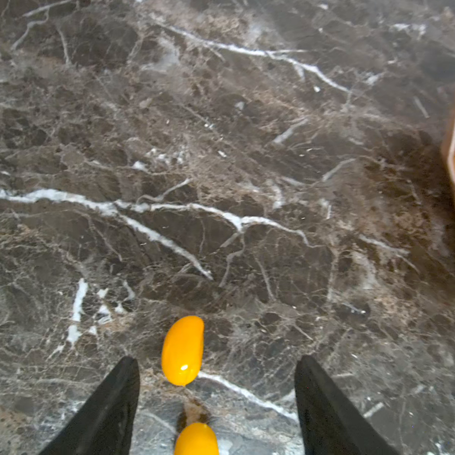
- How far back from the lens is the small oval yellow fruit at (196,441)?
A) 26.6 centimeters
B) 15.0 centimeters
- B) 15.0 centimeters
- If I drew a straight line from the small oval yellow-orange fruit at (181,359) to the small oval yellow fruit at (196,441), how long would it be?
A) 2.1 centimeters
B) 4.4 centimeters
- B) 4.4 centimeters
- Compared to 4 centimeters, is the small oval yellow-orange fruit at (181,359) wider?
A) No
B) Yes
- A) No
